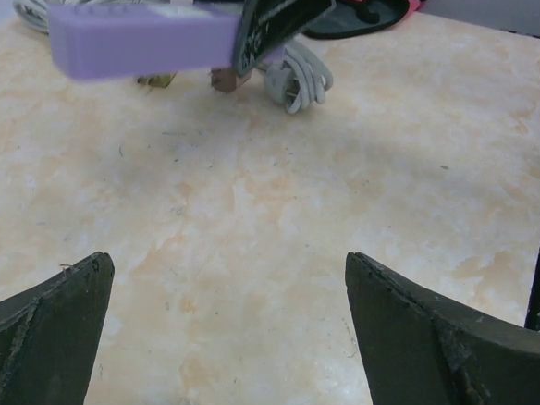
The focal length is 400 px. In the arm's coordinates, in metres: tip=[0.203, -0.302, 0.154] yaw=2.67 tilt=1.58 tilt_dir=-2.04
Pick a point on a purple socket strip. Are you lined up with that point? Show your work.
Purple socket strip: at (113, 39)
Going straight down, the gripper lands at: (241, 383)
Gap right in the picture ~ -0.062 m
Gap up in the picture ~ 0.133 m
Picture right, in the arm's axes = (cos(yaw), sin(yaw)) = (cos(2.67), sin(2.67)) = (-0.891, 0.454)
Picture up, in the arm's axes = (-sin(yaw), cos(yaw)) = (-0.454, -0.891)
Move = gap right * picture right + gap up * picture up = -0.062 * (-0.891, 0.454) + 0.133 * (-0.454, -0.891) = (-0.005, -0.147) m
New position = tip + move = (0.203, -0.302) + (-0.005, -0.147) = (0.198, -0.449) m
Length of the move = sqrt((-0.005)**2 + (-0.147)**2) = 0.147 m
Lined up (within 0.02 m)? 0.147 >= 0.02, so no
